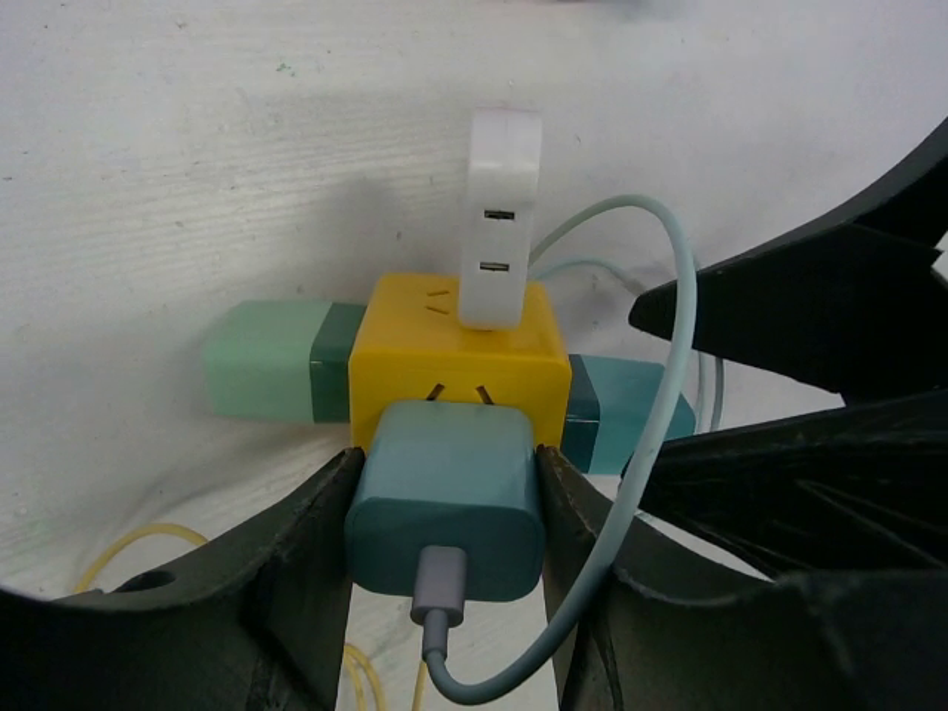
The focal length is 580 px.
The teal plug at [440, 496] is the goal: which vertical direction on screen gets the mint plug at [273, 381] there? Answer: down
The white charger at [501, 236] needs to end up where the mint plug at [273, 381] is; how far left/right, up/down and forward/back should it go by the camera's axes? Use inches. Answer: left by 2.6 in / down by 1.4 in / forward by 1.1 in
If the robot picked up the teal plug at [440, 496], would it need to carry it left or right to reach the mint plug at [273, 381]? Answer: left
